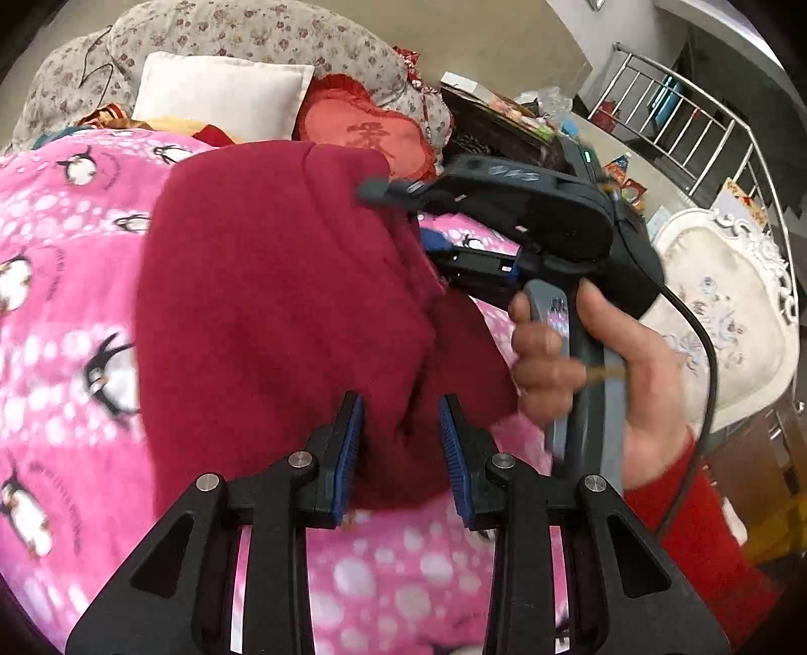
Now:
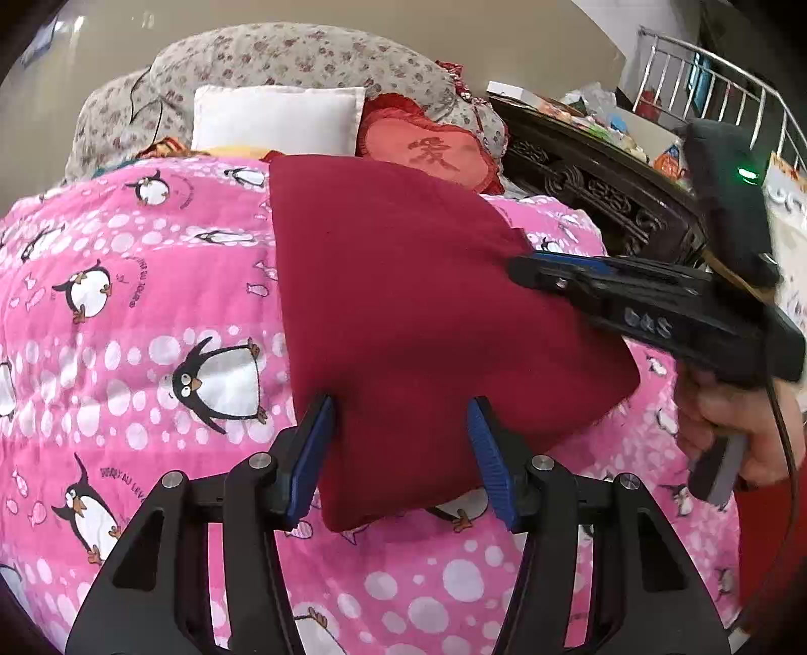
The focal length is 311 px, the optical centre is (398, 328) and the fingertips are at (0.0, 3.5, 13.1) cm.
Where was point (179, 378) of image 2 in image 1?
[88, 373]
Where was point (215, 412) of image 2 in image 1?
[120, 407]
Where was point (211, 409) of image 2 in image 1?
[116, 404]
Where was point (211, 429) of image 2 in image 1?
[117, 424]
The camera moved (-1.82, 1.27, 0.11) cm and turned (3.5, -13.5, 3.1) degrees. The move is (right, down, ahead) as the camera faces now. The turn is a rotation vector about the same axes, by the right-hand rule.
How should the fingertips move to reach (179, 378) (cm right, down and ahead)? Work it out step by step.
In image 1: (88, 373)
Lens distortion: too large to triangulate
Estimated depth ≈ 13.0 cm
Right of the camera ≈ -11.4 cm
Down from the camera ≈ 2.6 cm
Offset = (right, down, depth) - fingertips = (-11.4, 2.6, 13.0) - (0.0, 3.5, 13.1) = (-11.4, -0.9, -0.1) cm
Between the fingers? no
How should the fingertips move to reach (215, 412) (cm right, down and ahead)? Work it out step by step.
In image 1: (120, 407)
Lens distortion: too large to triangulate
Estimated depth ≈ 13.2 cm
Right of the camera ≈ -9.2 cm
Down from the camera ≈ 4.2 cm
Offset = (right, down, depth) - fingertips = (-9.2, 4.2, 13.2) - (0.0, 3.5, 13.1) = (-9.2, 0.7, 0.1) cm
Between the fingers? no
